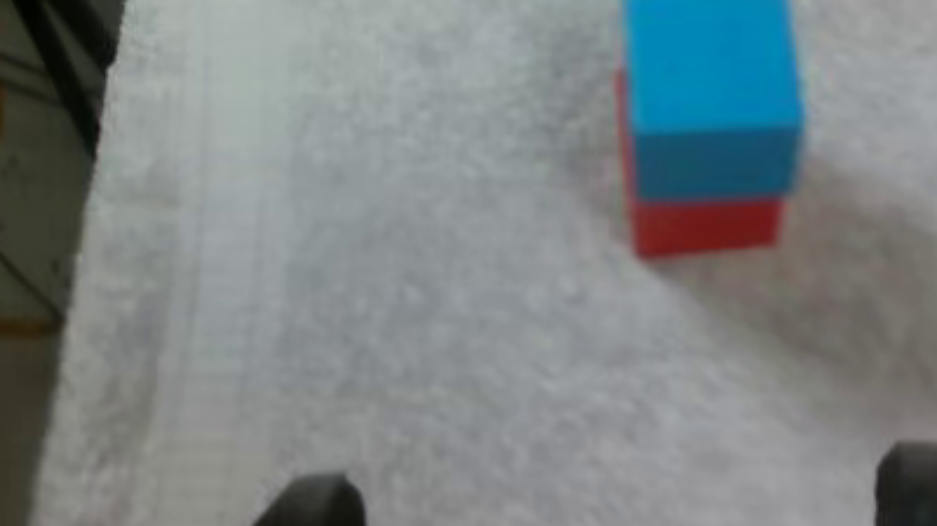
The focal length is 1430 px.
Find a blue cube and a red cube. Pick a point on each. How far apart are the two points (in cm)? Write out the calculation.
Blue cube: pixel (715, 83), depth ≈ 31.7 cm
Red cube: pixel (710, 221), depth ≈ 36.1 cm
Gap across the image ≈ 3.4 cm
Depth gap = 36.1 − 31.7 = 4.4 cm
Straight-line distance = √(gap across the image² + depth gap²) = √(3.4² + 4.4²) = 5.6 cm
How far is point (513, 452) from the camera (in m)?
0.360
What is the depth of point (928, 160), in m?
0.391
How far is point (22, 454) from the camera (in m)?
1.104
